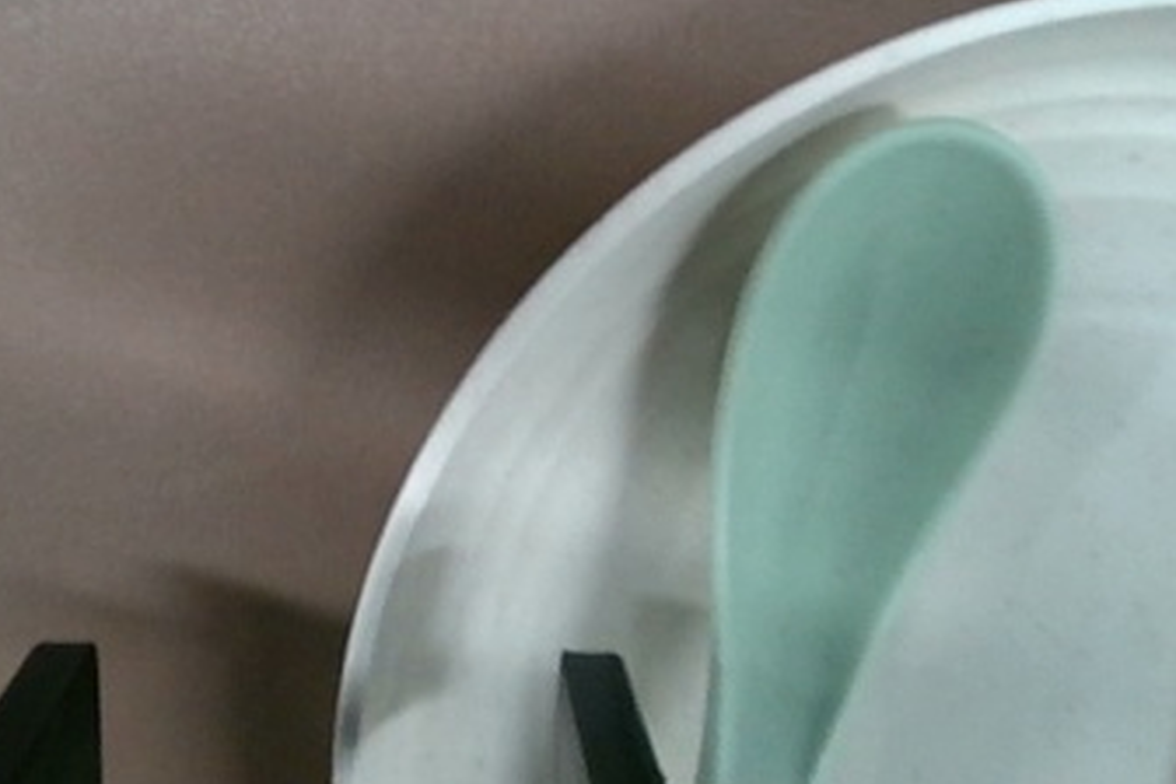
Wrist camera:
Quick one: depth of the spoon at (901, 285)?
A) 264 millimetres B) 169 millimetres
B

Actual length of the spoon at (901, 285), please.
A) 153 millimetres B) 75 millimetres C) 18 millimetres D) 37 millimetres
B

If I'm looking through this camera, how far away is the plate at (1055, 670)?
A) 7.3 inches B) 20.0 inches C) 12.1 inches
A

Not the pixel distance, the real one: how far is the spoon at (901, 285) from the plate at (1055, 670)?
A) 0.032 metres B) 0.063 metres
B

